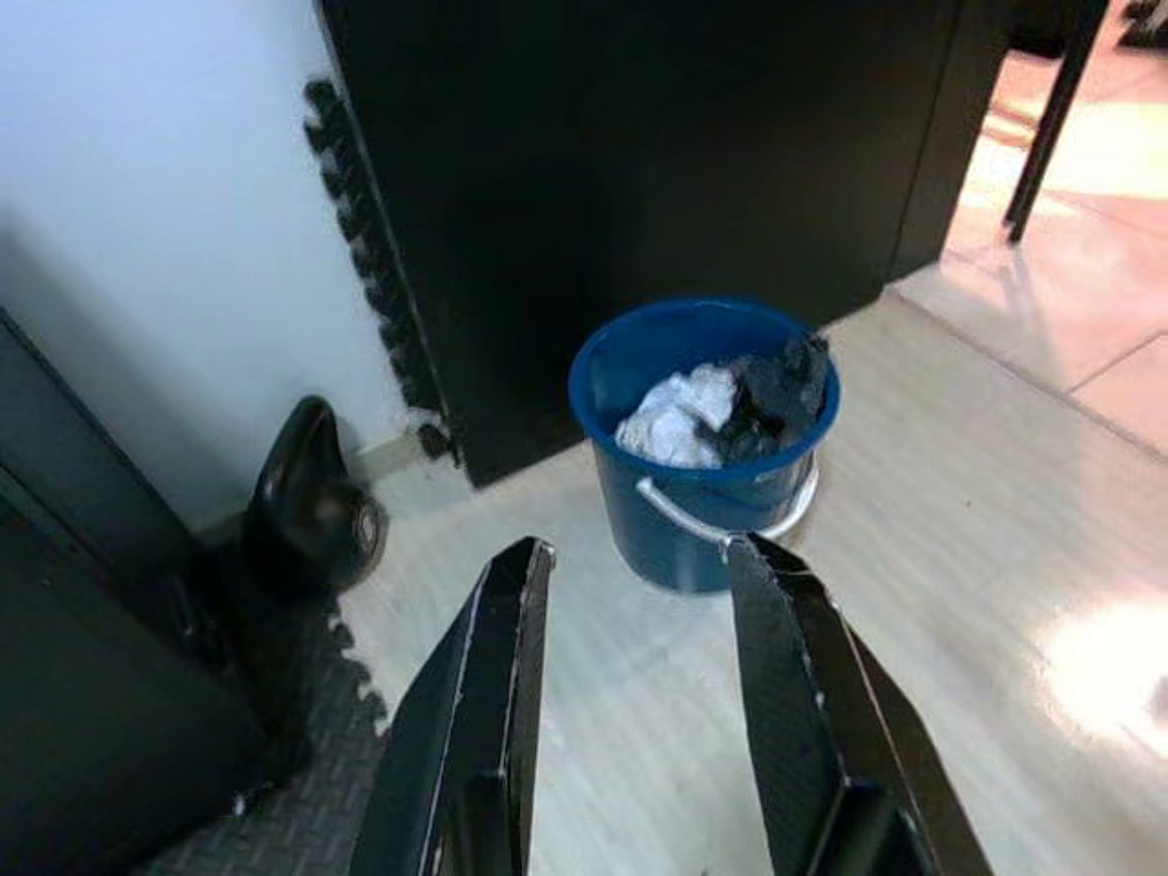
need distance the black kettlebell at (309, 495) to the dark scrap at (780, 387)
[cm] 58.0 cm
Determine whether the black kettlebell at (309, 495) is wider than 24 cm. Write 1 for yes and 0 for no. 0
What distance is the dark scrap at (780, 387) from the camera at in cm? 87.3 cm
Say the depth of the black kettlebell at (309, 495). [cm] 91.4 cm
